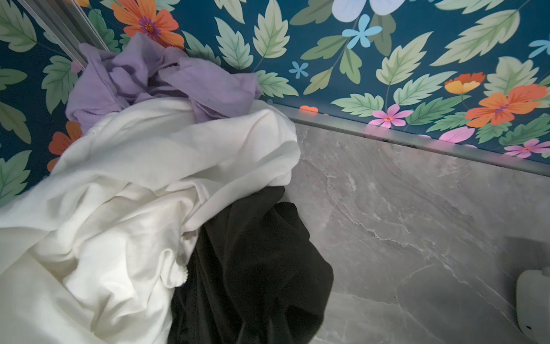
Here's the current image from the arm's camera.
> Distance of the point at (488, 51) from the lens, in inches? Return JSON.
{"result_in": 9.7}
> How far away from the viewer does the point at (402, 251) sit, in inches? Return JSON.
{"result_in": 12.2}
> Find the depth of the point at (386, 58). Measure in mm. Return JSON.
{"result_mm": 269}
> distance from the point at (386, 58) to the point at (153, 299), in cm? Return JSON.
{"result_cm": 34.2}
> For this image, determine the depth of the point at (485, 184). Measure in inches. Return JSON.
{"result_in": 14.3}
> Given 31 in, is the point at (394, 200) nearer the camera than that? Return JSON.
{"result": true}
